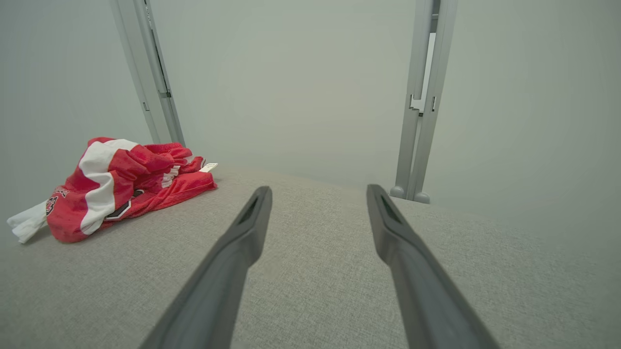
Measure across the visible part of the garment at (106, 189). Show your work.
Real size ≈ 12.4 cm
Edge pixels: (88, 142), (118, 220)
Size in the image = √((118 - 88)² + (220 - 142)²) = 84 px
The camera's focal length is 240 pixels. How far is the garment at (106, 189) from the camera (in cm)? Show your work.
Distance from the camera = focal length · real size / size in the image = 240 · 12.4 / 84 = 35.4 cm
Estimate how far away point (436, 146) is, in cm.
60.9
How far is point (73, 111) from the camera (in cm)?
78.6
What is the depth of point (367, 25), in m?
0.584
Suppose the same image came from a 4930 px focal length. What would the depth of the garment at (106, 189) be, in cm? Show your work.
Distance from the camera = focal length · real size / size in the image = 4930 · 12.4 / 84 = 727.8 cm
